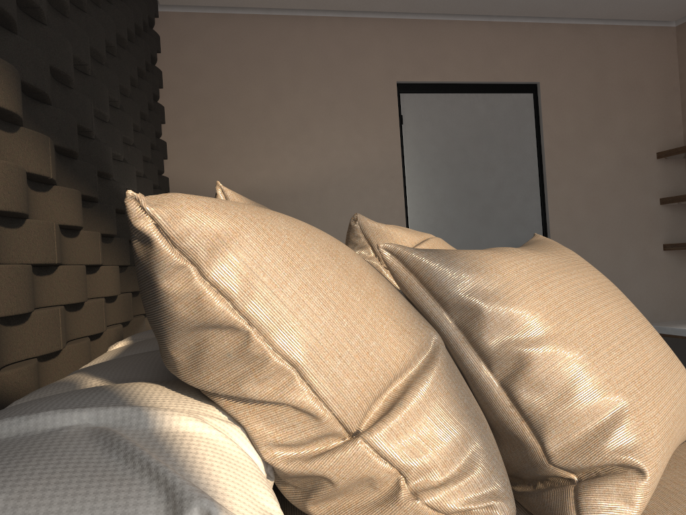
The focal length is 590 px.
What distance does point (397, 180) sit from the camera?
148 inches

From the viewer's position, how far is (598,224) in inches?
155

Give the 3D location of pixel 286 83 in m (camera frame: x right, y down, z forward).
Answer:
(-0.34, -1.07, 3.69)

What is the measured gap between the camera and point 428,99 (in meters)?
3.85

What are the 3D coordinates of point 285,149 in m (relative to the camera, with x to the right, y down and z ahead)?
(-0.35, -0.66, 3.68)

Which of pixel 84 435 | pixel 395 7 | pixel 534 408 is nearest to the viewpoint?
pixel 84 435

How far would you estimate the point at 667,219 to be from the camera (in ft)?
13.1

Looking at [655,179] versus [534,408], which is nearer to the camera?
[534,408]

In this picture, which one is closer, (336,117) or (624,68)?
(336,117)

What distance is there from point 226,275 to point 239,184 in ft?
10.1

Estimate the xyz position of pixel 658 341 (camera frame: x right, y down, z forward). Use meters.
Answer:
(0.47, 0.13, 0.85)

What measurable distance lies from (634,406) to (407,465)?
0.30m

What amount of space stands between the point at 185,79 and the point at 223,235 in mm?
3252

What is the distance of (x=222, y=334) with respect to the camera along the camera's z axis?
25.9 inches

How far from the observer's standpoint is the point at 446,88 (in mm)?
3854

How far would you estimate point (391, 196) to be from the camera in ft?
12.3

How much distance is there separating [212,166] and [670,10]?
10.4ft

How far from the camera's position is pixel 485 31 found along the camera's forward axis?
12.6ft

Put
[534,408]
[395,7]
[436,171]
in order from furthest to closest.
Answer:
[436,171], [395,7], [534,408]

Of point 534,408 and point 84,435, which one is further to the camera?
point 534,408

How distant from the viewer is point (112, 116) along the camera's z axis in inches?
90.5

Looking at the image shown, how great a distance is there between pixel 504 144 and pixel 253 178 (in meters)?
1.67

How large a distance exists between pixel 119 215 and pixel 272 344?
182 cm
